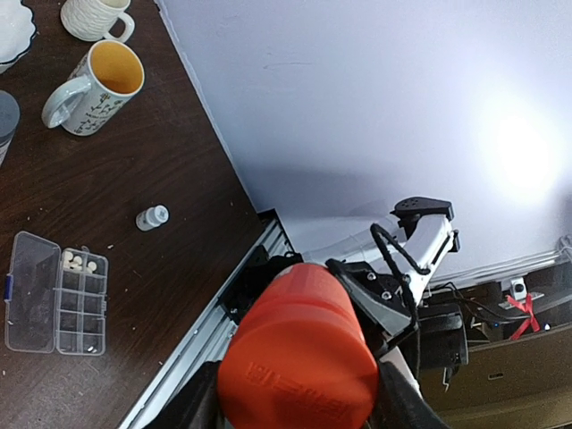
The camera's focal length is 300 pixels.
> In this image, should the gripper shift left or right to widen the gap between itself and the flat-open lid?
right
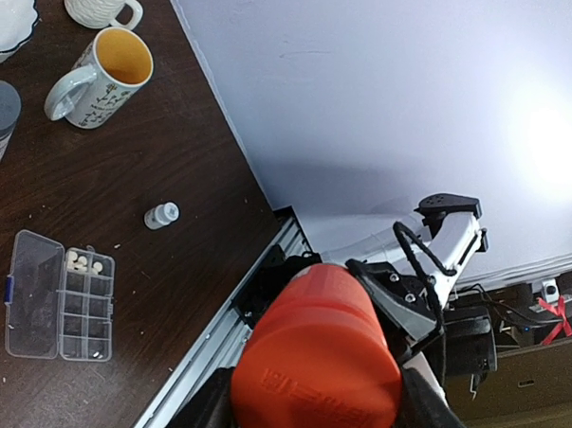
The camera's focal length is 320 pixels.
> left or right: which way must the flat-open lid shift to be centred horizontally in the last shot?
right
